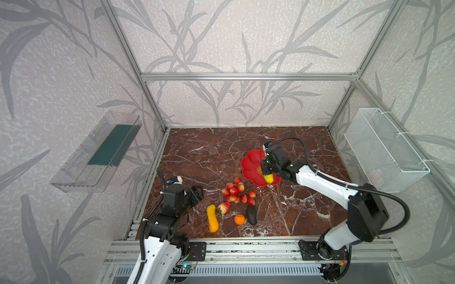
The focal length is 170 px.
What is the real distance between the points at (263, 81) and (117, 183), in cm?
91.9
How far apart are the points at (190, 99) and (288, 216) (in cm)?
87.6
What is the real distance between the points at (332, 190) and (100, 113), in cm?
90.6
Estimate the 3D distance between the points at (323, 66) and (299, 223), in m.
0.829
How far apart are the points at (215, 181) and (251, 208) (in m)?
0.257
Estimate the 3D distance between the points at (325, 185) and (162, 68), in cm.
95.2
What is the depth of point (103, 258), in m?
0.737
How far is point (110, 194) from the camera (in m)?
0.774
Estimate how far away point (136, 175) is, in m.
0.965
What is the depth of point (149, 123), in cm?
109.7
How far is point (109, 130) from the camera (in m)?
0.763
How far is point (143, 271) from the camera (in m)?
0.451
